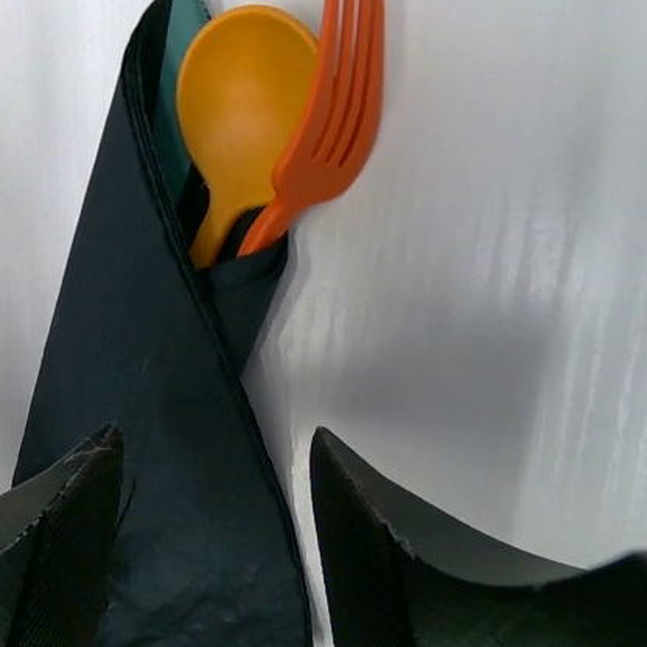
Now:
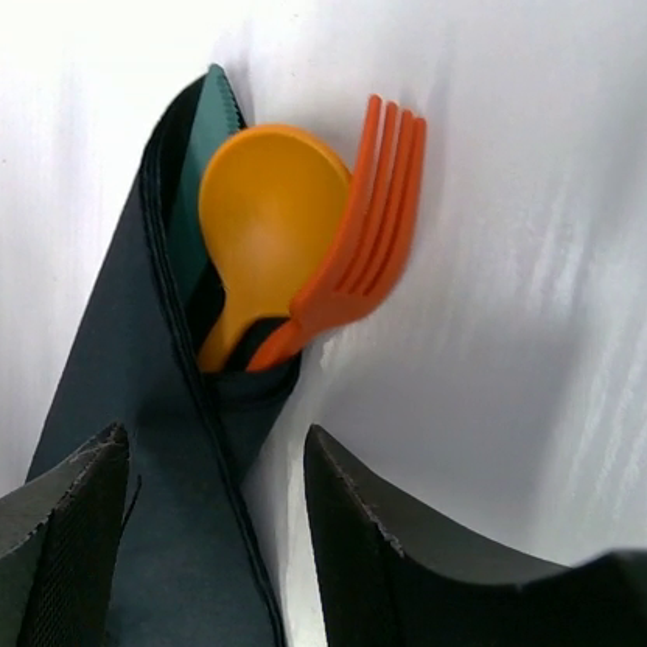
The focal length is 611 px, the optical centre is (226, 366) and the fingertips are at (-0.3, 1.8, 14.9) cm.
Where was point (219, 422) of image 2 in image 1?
[215, 311]
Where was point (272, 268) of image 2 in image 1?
[252, 151]
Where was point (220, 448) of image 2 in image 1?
[218, 339]
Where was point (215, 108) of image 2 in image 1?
[187, 13]
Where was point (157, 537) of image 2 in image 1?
[162, 444]
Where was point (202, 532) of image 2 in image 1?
[207, 432]
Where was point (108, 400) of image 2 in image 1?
[105, 306]
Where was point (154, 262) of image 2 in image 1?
[141, 155]
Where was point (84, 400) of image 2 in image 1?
[82, 311]
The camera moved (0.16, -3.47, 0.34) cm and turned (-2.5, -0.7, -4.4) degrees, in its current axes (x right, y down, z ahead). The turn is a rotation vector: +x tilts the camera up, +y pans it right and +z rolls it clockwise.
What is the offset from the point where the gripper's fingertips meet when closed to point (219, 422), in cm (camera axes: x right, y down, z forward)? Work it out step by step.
In image 1: (215, 311)
Lens distortion: small
Without the rotation = (215, 311) rotated by (2.5, 0.7, 4.4) degrees = (228, 284)
Shift in y = 284 − 422 = -138 px
Pixels from centre = 284 − 366 = -82 px
Depth = (focal length × move down − pixels from centre × move ahead) ÷ shift = (611 × (-3.47) − (-82) × 0.34) ÷ (-138) = (-2120.17 − (-27.88)) ÷ (-138) = -2092.29 ÷ (-138) = 15.2 cm
Right of the camera = (x − centre x) × depth ÷ focal length = (219 − 226) × 15.2 ÷ 611 = -0.2 cm
Down from the camera = (y − centre y) × depth ÷ focal length = (422 − 366) × 15.2 ÷ 611 = 1.4 cm
Offset = (right, down, depth) − fingertips = (-0.2, 1.4, 15.2) − (-0.3, 1.8, 14.9) = (0.1, -0.4, 0.3) cm
Between the fingers? yes
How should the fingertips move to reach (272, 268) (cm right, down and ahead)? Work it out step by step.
In image 1: (252, 151)
Lens distortion: small
Without the rotation = (252, 151) rotated by (2.5, 0.7, 4.4) degrees = (278, 123)
Shift in y = 123 − 268 = -145 px
Pixels from centre = 123 − 366 = -243 px
Depth = (focal length × move down − pixels from centre × move ahead) ÷ shift = (611 × (-3.47) − (-243) × 0.34) ÷ (-145) = (-2120.17 − (-82.62)) ÷ (-145) = -2037.55 ÷ (-145) = 14.1 cm
Right of the camera = (x − centre x) × depth ÷ focal length = (272 − 226) × 14.1 ÷ 611 = 1.1 cm
Down from the camera = (y − centre y) × depth ÷ focal length = (268 − 366) × 14.1 ÷ 611 = -2.3 cm
Offset = (right, down, depth) − fingertips = (1.1, -2.3, 14.1) − (-0.3, 1.8, 14.9) = (1.4, -4.1, -0.8) cm
Between the fingers? no
